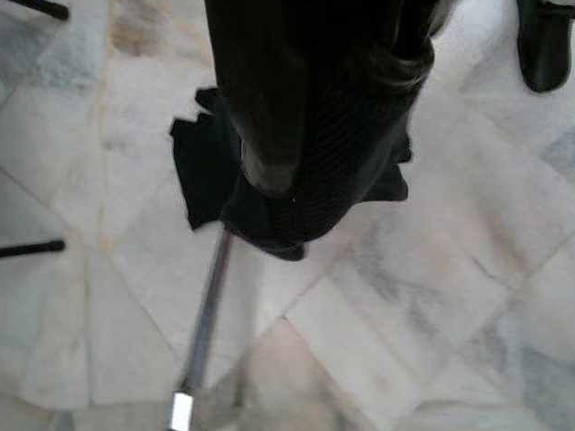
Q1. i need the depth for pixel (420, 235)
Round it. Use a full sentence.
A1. In this image, the depth of pixel (420, 235) is roughly 63 centimeters.

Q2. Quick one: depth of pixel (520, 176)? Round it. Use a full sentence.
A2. The distance from the camera to pixel (520, 176) is 60 centimeters.

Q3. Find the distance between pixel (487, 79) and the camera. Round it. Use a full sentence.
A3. The camera is separated from pixel (487, 79) by 59 centimeters.

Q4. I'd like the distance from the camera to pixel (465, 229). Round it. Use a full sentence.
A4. In camera coordinates, pixel (465, 229) has a depth of 62 centimeters.

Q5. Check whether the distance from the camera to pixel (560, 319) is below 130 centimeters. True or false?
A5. True.

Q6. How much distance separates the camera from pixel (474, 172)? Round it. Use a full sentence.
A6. Pixel (474, 172) is at a depth of 61 centimeters.

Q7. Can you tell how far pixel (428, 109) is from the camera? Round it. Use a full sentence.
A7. The scene depth at pixel (428, 109) is 60 centimeters.

